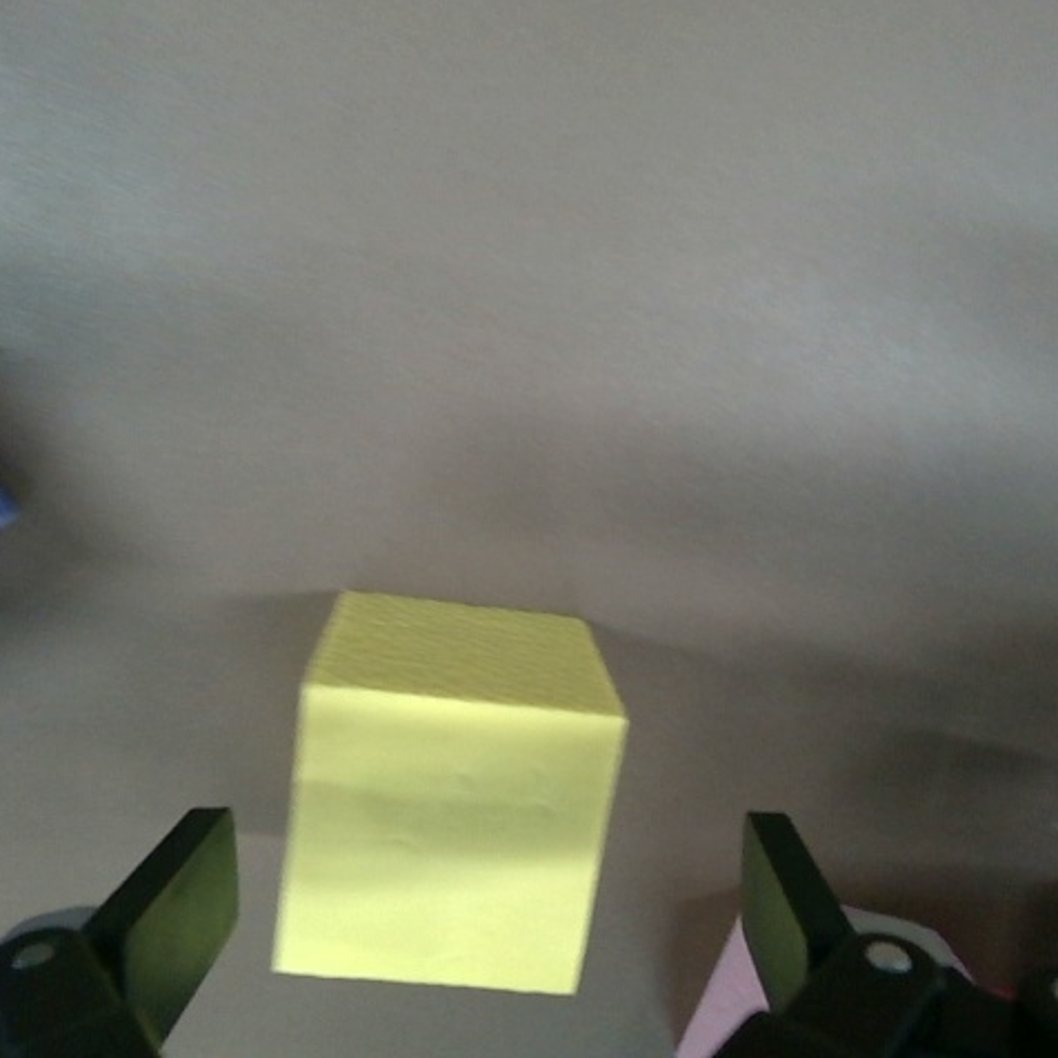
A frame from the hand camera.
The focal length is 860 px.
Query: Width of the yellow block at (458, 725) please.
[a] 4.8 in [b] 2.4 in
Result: b
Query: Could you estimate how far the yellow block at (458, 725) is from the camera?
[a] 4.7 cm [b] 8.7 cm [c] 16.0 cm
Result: c
